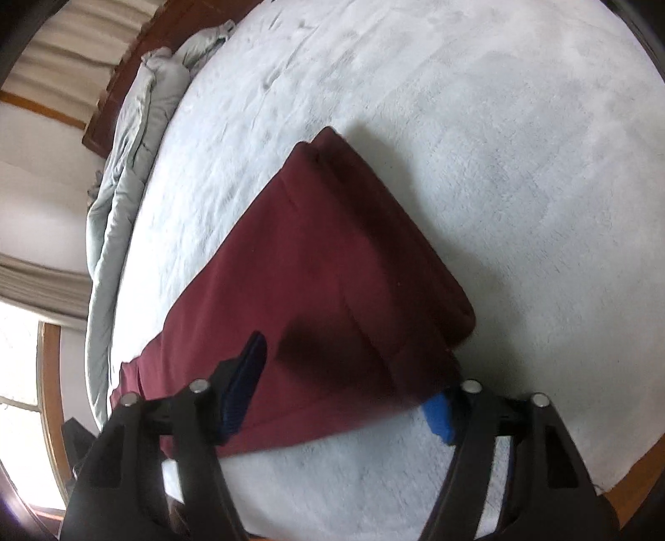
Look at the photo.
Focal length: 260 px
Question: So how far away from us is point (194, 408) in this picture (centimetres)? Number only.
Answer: 6.2

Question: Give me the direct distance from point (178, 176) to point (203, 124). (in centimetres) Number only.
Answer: 12.8

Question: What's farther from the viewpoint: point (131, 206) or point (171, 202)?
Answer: point (131, 206)

